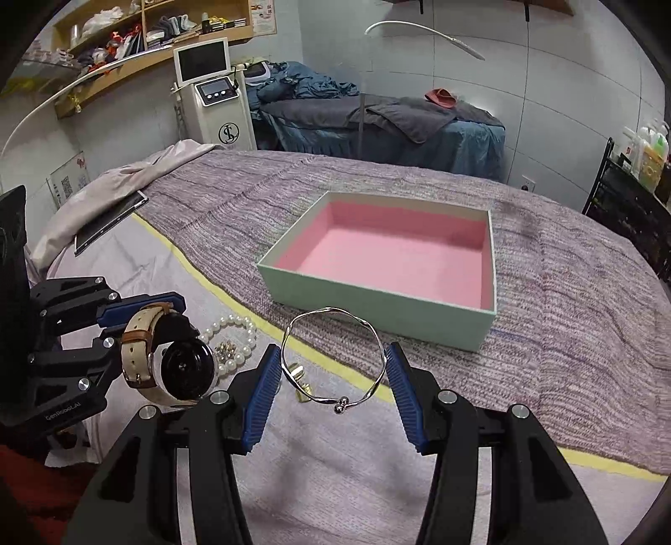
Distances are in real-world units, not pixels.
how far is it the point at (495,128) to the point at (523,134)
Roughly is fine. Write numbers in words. two hundred eighty-one millimetres
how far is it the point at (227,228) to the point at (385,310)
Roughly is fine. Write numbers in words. two hundred eighty-two millimetres
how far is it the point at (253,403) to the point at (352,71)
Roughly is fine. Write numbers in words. two thousand three hundred two millimetres
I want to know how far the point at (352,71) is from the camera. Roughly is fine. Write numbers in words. one thousand five hundred sixty millimetres
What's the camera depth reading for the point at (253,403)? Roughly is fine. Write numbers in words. seventy-eight millimetres
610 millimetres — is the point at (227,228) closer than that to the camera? yes
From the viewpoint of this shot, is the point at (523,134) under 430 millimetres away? no
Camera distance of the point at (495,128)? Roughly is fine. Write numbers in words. seven hundred seventy-six millimetres
